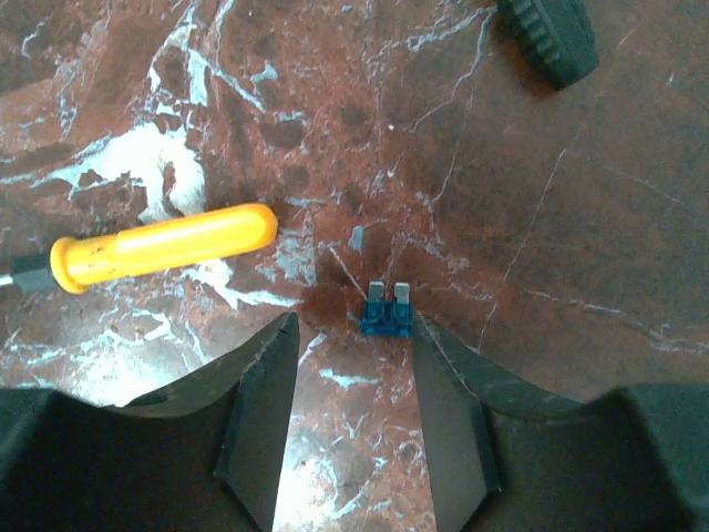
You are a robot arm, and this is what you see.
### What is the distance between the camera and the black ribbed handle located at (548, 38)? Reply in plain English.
It's 134 millimeters away.

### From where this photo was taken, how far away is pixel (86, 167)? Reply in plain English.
Close to 152 millimeters.

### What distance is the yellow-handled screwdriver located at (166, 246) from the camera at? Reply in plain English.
Estimated at 141 millimeters.

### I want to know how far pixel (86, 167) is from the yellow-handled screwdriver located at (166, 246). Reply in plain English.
Approximately 46 millimeters.

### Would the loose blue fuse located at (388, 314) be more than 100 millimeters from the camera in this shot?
Yes

